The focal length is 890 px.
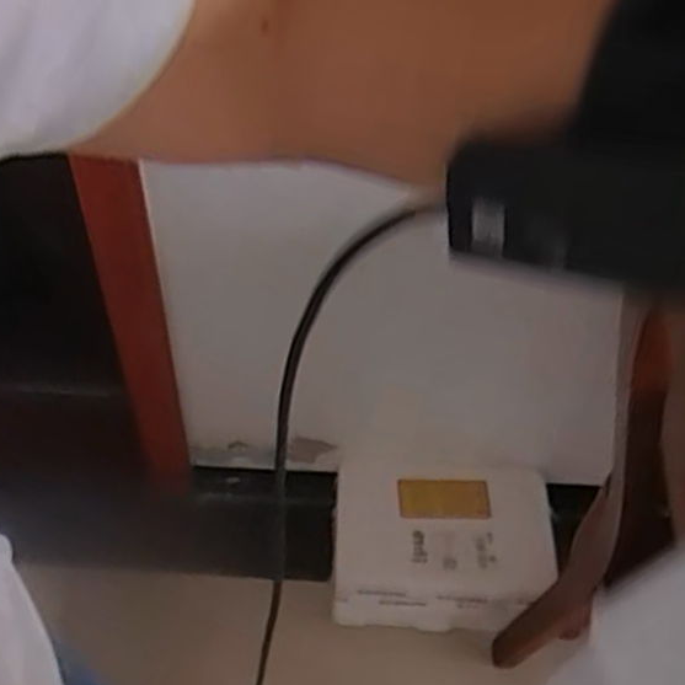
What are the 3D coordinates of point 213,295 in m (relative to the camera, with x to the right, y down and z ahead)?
(-0.165, -0.056, 1.135)

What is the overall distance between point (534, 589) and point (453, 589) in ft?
0.40

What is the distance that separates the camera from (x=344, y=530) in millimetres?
1351

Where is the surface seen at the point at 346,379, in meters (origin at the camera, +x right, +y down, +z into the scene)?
(0.004, 0.057, 1.298)

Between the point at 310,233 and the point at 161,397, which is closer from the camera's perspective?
the point at 310,233

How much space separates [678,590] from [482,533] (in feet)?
3.64

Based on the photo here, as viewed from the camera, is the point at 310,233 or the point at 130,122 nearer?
the point at 130,122

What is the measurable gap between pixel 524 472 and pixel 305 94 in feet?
3.82

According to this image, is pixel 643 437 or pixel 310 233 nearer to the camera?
pixel 643 437

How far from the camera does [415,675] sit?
1220 millimetres

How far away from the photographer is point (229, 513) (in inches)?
58.76

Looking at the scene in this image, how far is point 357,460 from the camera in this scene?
4.577 feet

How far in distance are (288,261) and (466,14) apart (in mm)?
779

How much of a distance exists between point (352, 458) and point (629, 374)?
0.71 m

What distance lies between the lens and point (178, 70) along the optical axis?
0.29 metres

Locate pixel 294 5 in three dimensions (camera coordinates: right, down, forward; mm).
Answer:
(-15, -97, 274)

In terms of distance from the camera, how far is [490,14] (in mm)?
266

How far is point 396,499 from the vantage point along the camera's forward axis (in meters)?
1.36

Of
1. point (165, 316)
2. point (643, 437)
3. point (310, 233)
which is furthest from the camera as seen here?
point (165, 316)

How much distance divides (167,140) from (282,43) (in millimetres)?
56

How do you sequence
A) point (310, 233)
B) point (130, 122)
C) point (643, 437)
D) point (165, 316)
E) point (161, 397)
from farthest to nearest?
point (161, 397) → point (165, 316) → point (310, 233) → point (643, 437) → point (130, 122)

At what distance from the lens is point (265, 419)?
1.33m

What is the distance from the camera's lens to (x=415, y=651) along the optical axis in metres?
1.32
